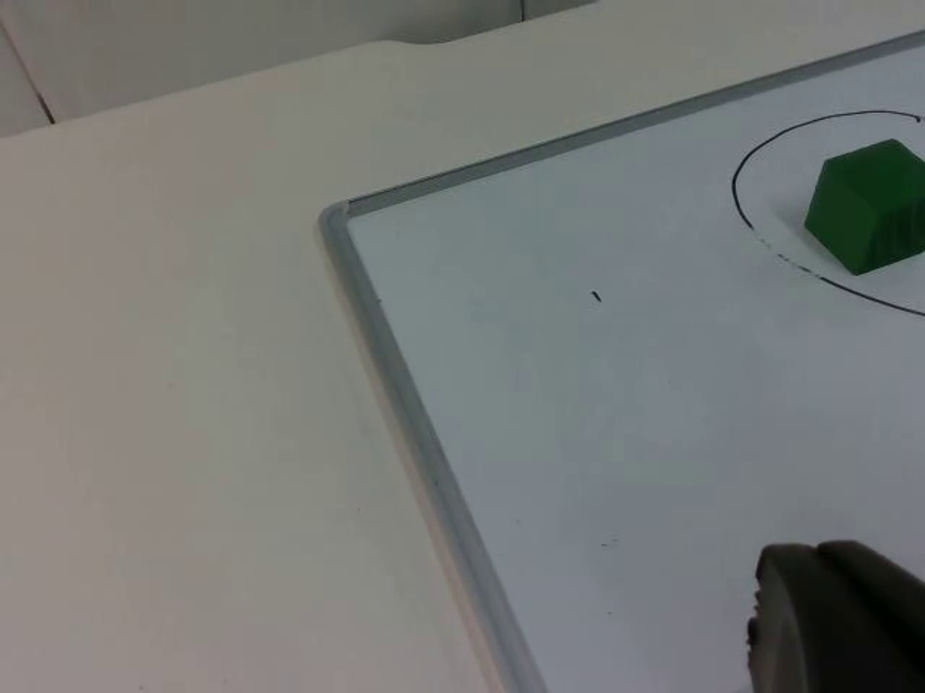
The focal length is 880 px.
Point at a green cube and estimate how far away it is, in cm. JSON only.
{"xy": [867, 207], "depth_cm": 48.5}
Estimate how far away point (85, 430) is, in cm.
49.0
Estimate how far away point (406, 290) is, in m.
0.54
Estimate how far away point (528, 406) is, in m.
0.48
